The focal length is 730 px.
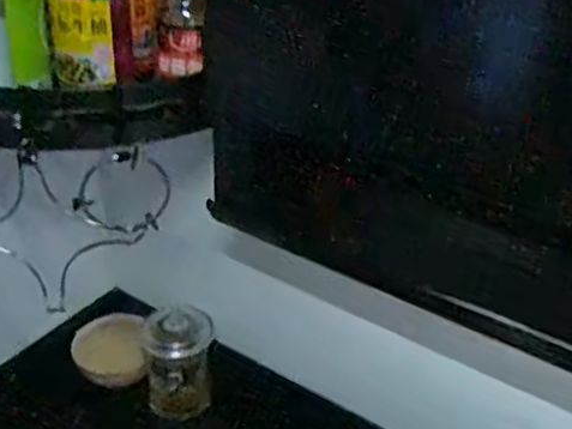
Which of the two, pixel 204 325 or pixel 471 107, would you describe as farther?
pixel 204 325

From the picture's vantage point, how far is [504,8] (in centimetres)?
69.7

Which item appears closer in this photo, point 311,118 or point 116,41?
point 116,41

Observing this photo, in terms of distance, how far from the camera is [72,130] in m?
0.693

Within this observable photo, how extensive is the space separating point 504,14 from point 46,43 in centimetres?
43.2

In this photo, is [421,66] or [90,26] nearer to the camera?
[90,26]

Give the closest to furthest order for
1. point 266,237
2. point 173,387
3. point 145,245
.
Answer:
1. point 266,237
2. point 173,387
3. point 145,245

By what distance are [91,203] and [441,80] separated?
0.363 metres

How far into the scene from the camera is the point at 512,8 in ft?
2.278

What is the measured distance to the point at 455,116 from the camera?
29.31 inches

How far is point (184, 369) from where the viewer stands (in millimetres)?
928

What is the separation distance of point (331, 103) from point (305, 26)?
0.277 ft

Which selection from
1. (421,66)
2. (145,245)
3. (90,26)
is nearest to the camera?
(90,26)

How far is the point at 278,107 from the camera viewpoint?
0.755 m

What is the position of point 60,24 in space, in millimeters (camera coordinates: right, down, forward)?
(-203, -172, 663)

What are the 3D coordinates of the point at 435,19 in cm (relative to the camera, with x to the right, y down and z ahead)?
(14.9, -19.3, 71.3)

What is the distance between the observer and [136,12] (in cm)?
70.3

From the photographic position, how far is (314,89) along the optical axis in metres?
0.747

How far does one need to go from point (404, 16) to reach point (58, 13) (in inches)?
12.81

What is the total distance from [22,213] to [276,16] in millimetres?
310

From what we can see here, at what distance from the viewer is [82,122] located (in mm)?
697

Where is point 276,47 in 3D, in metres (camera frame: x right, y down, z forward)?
(-0.010, -0.167, 0.726)

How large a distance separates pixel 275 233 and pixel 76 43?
282 millimetres
